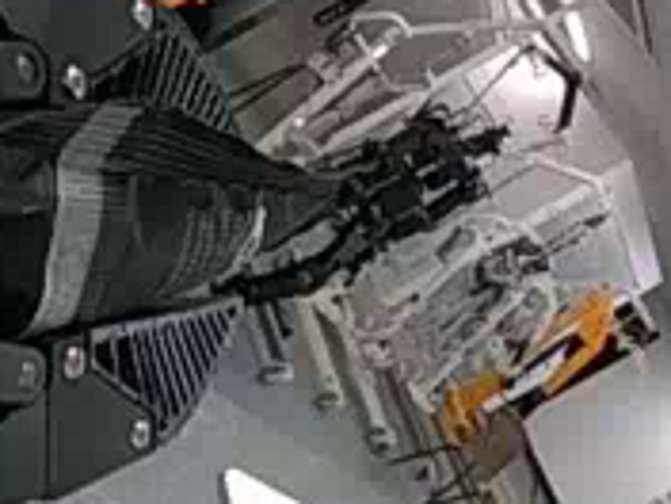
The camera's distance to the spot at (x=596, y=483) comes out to 25.0 feet.
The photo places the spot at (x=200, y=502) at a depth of 8.5 feet.
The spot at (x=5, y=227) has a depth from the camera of 0.4 feet.
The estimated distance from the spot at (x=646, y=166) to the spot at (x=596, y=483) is 10.0 feet.
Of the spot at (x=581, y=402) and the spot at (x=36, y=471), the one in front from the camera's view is the spot at (x=36, y=471).
